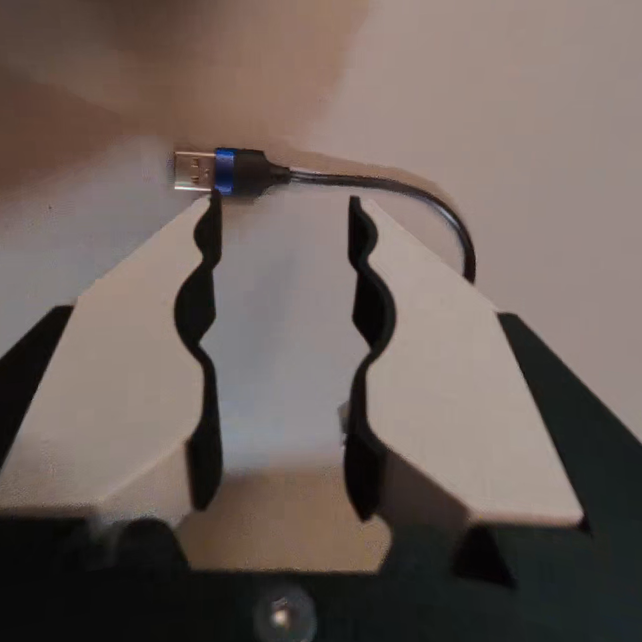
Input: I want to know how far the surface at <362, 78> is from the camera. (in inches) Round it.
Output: Roughly 7 inches.
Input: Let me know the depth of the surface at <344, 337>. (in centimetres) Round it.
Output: Its depth is about 20 centimetres.
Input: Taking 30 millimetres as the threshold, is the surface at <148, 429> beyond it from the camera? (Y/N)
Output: Y.
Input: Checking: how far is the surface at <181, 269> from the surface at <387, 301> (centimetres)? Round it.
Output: About 4 centimetres, straight-line.
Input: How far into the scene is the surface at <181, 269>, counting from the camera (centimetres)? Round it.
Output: It's 10 centimetres away.
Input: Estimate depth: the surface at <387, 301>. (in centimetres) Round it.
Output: Approximately 10 centimetres.
